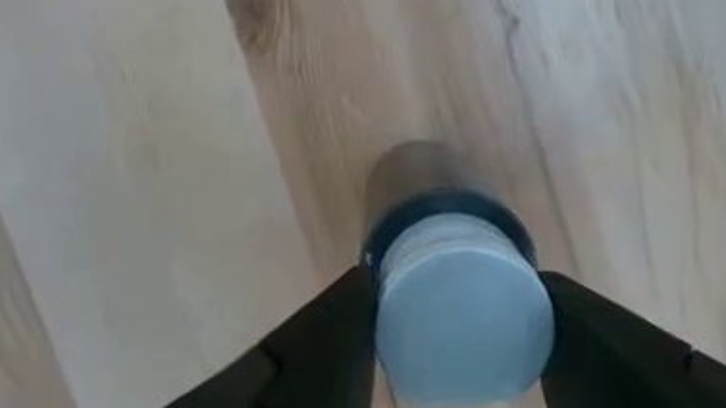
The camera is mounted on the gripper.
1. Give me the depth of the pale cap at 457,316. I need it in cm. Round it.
9 centimetres
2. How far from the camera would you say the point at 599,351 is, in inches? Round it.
3 inches
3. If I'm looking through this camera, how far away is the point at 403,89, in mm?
185 millimetres
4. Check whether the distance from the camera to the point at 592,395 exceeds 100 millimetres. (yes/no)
no
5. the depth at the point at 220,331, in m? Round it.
0.20 metres
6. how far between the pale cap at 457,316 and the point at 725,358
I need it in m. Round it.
0.15 metres
